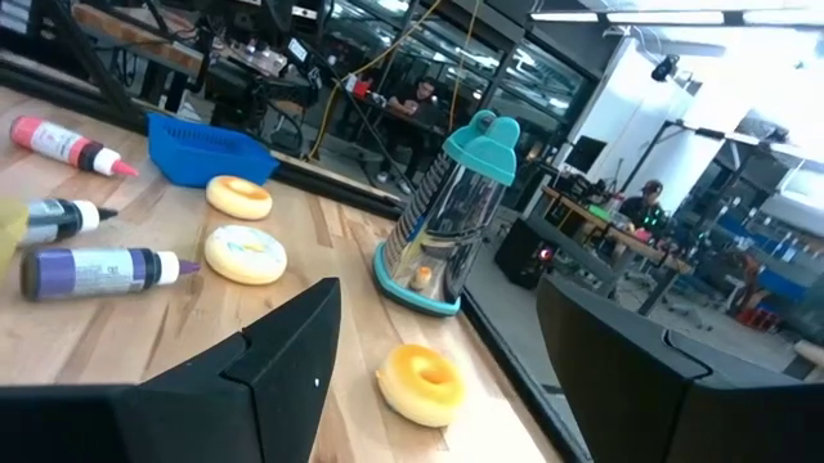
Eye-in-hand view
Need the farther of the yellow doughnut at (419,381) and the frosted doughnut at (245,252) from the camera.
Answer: frosted doughnut
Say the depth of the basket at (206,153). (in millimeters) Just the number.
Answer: 533
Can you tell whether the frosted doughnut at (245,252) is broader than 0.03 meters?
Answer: Yes.
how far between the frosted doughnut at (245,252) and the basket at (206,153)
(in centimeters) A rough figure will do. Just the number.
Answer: 20
